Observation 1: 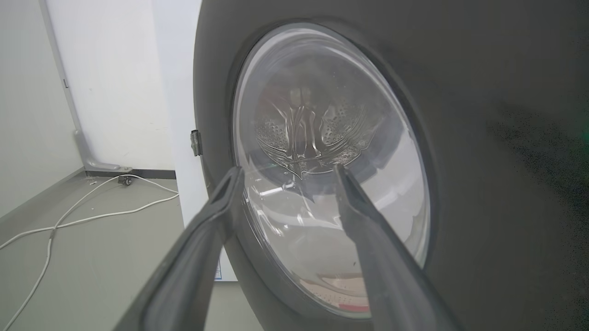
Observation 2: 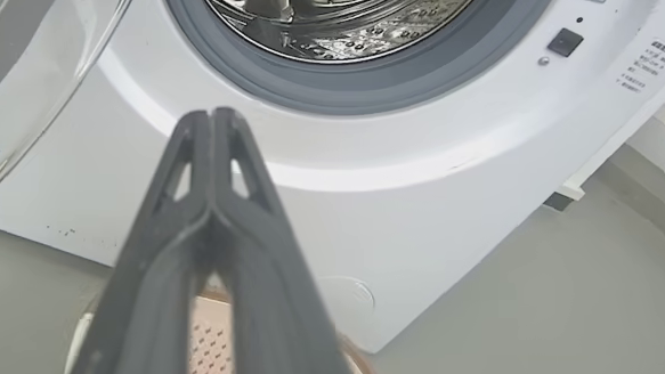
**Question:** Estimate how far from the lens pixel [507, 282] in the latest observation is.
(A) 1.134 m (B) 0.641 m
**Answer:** A

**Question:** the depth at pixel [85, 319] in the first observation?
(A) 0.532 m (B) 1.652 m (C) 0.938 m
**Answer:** A

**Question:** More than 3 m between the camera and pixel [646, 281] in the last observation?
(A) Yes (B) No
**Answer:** B

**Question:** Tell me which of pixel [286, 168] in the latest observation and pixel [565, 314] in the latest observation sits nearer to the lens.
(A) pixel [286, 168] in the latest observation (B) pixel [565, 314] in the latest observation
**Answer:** A

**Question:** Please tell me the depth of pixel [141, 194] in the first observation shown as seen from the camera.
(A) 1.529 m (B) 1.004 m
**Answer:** B

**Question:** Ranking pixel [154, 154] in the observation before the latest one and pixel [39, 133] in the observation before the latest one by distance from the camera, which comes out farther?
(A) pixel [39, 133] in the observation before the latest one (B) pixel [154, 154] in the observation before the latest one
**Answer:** B

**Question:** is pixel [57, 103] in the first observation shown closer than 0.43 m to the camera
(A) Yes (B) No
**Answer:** B

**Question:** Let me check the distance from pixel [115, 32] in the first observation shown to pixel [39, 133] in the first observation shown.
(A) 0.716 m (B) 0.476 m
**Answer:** B

